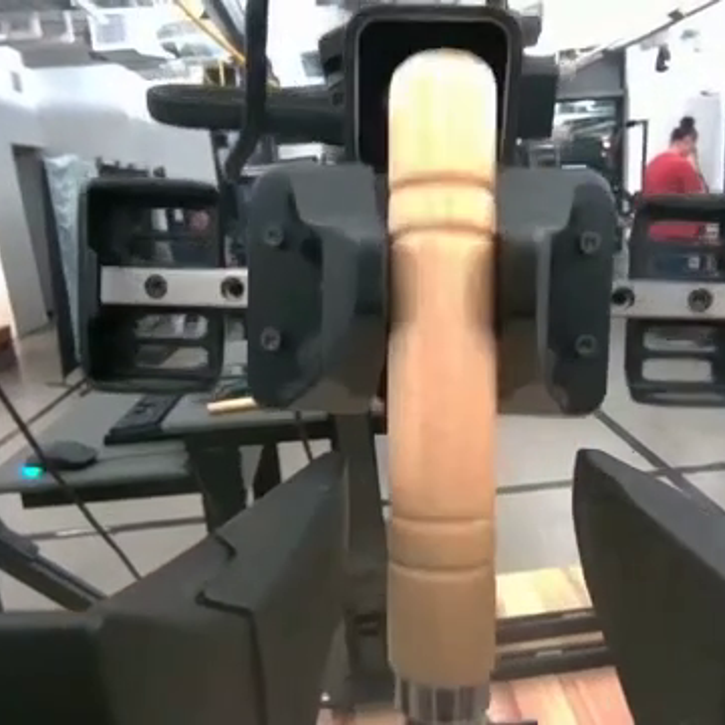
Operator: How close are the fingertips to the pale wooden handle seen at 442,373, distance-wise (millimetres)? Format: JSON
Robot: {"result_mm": 23}
